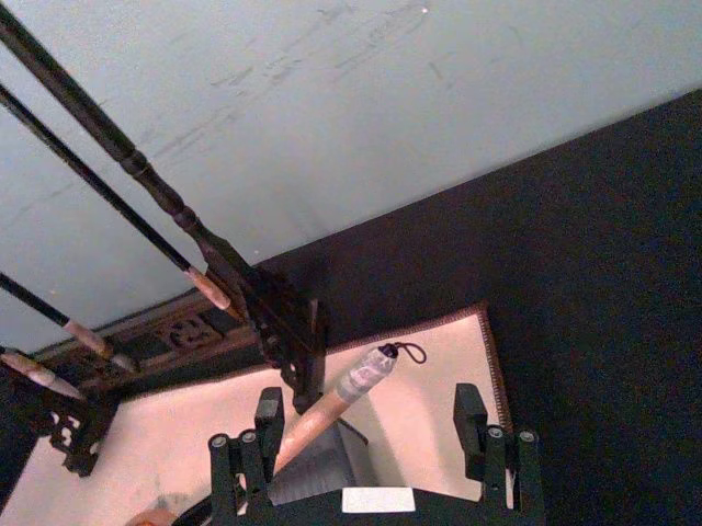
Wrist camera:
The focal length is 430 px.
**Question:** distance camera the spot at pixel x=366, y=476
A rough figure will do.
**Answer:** 25 centimetres.

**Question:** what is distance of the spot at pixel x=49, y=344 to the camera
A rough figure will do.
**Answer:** 65 centimetres.

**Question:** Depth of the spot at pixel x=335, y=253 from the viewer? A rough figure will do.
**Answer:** 44 centimetres.

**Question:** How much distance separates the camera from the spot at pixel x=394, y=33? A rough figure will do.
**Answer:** 33 centimetres.

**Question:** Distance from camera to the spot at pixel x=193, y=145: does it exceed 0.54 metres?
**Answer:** Nope.

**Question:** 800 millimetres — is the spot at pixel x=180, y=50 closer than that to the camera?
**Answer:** Yep.

